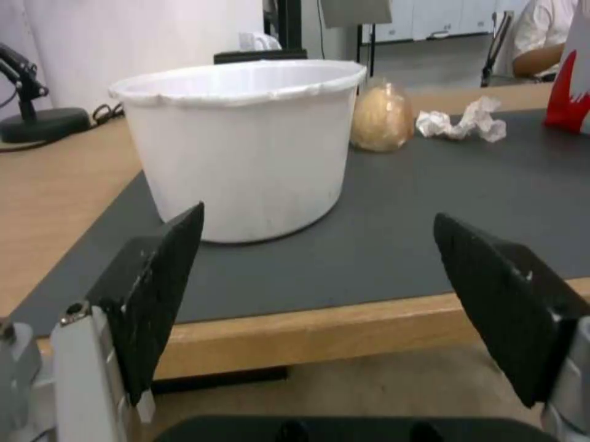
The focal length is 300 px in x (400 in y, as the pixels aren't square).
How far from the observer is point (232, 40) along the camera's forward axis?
721mm

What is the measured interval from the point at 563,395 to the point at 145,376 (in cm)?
10.7

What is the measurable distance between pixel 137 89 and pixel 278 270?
7.94 inches

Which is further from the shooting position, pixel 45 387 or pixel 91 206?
pixel 91 206

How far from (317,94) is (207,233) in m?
0.113

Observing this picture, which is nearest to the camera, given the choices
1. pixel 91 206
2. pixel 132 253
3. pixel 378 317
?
pixel 132 253

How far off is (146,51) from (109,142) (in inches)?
11.17

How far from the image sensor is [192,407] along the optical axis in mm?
1043

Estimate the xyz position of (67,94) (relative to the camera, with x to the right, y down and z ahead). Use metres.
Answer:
(-0.560, -0.236, 0.727)

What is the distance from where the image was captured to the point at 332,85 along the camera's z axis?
0.654 ft

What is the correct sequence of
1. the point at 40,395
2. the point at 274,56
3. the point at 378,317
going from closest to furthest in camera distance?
1. the point at 40,395
2. the point at 378,317
3. the point at 274,56

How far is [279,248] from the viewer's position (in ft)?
0.760

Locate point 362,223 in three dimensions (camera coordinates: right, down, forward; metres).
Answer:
(0.058, 0.001, 0.253)

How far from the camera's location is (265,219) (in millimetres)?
226

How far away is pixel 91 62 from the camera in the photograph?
0.709 metres

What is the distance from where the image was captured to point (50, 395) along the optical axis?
0.226ft

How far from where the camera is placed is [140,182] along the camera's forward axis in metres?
0.354

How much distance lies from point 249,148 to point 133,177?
252 mm

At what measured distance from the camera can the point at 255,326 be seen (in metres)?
0.179

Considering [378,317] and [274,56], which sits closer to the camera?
[378,317]

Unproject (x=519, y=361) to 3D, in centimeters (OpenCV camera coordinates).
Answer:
(6.1, 2.9, 8.1)

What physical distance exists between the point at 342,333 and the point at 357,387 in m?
0.995

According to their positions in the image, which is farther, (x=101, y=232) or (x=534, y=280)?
(x=101, y=232)
